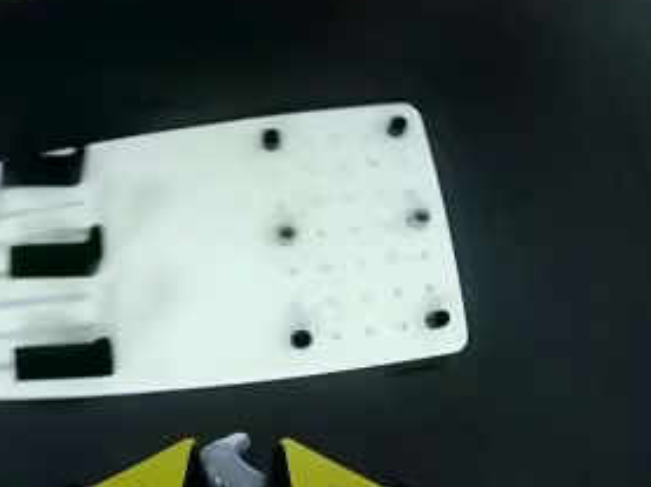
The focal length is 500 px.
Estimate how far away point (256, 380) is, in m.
0.277
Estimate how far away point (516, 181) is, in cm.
29.7
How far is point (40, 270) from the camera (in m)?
0.266
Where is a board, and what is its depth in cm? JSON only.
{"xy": [223, 249], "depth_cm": 28.7}
